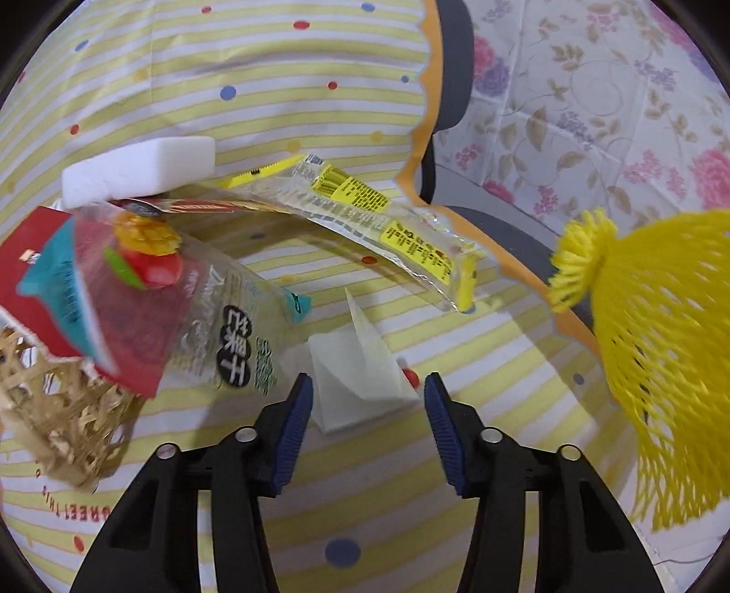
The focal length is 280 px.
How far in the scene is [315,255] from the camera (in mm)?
234

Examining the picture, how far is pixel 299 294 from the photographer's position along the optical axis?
19.6 centimetres

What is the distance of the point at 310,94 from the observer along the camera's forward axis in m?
0.20

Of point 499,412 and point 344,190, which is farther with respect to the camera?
point 344,190

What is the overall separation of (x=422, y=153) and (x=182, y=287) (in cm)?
31.5

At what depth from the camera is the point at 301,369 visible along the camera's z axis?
0.15 m

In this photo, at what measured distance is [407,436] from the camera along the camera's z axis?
13.0cm

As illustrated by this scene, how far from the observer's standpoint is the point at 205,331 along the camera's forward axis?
10.1 centimetres

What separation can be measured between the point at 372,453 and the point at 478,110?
0.58 m

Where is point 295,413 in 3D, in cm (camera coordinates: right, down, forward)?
(-2.6, 3.7, 9.4)

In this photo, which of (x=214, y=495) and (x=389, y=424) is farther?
(x=389, y=424)

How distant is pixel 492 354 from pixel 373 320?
0.265 feet

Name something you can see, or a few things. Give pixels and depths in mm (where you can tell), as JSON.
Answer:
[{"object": "wicker basket", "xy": [55, 397]}, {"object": "white foam block", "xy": [142, 169]}, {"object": "crumpled white paper scrap", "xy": [358, 365], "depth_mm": 158}, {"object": "clear printed wrapper", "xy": [219, 319]}, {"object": "red packet", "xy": [28, 292]}, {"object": "striped chair seat", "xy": [456, 347], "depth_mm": 172}]

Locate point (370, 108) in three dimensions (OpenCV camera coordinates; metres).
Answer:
(0.003, -0.210, 0.237)

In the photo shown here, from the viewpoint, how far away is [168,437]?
0.11 meters

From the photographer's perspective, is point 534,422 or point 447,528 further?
point 534,422

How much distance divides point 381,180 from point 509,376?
27.3 cm

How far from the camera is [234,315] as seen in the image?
119 mm
